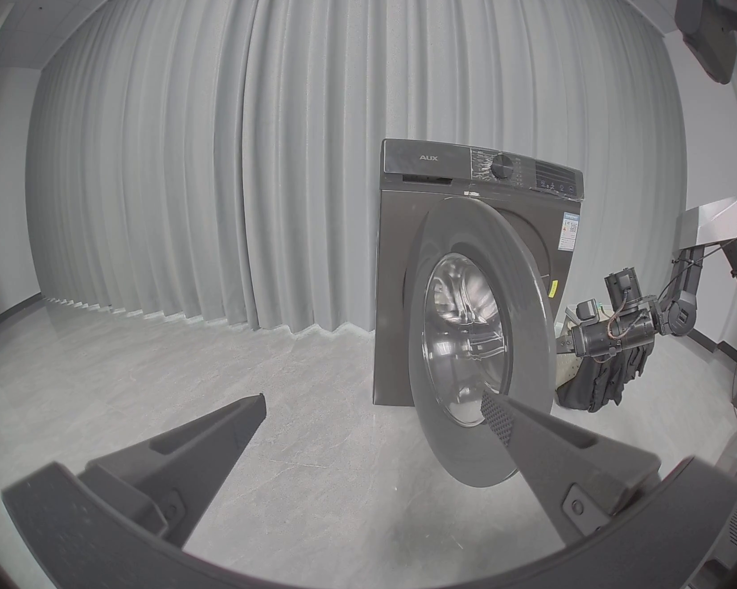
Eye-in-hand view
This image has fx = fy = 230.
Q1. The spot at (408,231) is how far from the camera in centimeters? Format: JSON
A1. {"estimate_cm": 55.1}

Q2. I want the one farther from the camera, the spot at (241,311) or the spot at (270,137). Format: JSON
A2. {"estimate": "spot at (241,311)"}

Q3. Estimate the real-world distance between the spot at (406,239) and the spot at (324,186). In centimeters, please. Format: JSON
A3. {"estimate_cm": 62.0}

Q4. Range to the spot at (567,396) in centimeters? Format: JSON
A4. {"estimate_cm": 66.1}

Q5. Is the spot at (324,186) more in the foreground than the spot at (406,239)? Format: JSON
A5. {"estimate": false}

